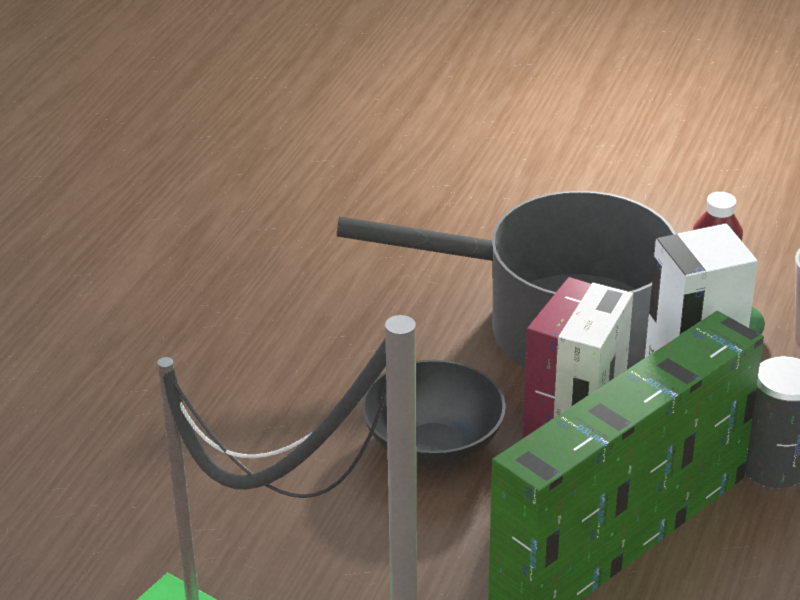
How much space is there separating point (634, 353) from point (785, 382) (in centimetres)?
22.3

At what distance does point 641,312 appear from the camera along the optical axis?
187.2cm

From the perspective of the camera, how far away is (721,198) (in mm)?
1957

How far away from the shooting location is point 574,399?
1.73m

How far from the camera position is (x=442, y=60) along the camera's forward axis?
8.102 feet

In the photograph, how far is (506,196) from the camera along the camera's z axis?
2199 mm

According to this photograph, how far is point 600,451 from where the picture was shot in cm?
155.8

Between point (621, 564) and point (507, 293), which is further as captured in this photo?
point (507, 293)

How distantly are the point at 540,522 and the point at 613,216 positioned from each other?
1.831 feet

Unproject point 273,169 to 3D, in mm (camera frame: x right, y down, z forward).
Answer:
(-159, -164, 2253)

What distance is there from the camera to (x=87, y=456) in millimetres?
1826

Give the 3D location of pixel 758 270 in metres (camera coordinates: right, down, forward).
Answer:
(0.415, -0.034, 2.071)

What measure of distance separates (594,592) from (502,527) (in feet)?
0.47

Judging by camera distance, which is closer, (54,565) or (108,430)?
(54,565)

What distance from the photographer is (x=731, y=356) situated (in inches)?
65.17

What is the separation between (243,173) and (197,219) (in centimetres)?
11.2

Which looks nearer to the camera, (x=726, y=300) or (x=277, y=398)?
(x=726, y=300)

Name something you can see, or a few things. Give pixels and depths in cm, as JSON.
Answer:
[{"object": "can", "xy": [776, 425], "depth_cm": 172.5}, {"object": "bowl", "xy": [444, 412], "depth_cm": 186.2}]
